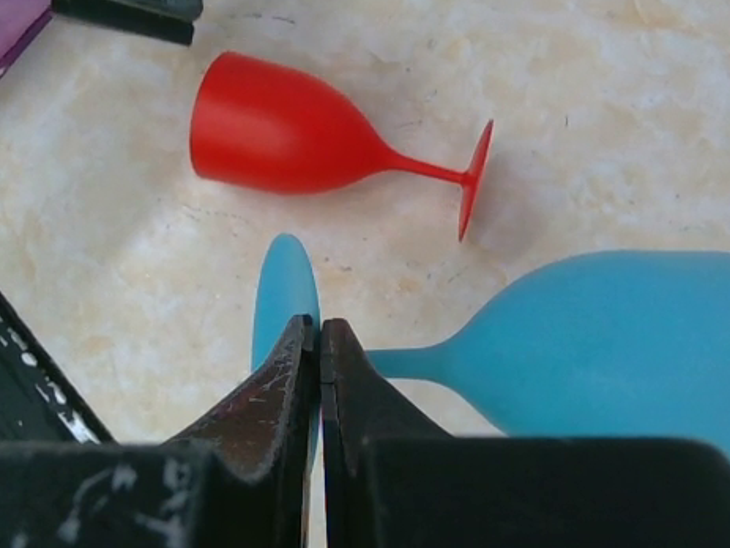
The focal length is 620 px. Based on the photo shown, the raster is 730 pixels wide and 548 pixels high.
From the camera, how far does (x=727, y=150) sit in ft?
1.303

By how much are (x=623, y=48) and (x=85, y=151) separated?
379 millimetres

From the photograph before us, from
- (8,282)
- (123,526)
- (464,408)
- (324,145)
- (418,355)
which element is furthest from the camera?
(8,282)

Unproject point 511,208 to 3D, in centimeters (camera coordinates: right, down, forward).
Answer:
(9.4, -4.3, 40.2)

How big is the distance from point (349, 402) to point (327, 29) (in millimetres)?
389

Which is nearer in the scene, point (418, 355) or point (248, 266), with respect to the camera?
point (418, 355)

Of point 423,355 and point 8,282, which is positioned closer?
point 423,355

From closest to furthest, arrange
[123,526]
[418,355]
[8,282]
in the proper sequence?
[123,526], [418,355], [8,282]

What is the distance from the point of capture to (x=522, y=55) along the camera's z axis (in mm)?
416

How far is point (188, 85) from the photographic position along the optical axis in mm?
431

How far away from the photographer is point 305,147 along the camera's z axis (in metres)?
0.345

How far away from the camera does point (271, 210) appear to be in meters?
0.413

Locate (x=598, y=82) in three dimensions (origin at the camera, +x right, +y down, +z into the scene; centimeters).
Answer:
(15.5, -12.7, 40.9)

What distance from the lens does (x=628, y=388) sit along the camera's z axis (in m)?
0.180

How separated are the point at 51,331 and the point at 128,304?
58mm

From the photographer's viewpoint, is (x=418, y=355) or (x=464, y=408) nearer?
(x=418, y=355)

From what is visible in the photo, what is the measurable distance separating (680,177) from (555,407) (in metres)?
0.277

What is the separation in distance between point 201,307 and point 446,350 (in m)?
0.254

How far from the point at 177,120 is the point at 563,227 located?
273 mm

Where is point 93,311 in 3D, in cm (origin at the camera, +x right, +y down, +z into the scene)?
(-18.4, 2.5, 41.3)

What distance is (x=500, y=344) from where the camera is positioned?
18.9cm

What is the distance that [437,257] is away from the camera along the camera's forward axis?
0.401 meters

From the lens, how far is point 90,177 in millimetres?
427
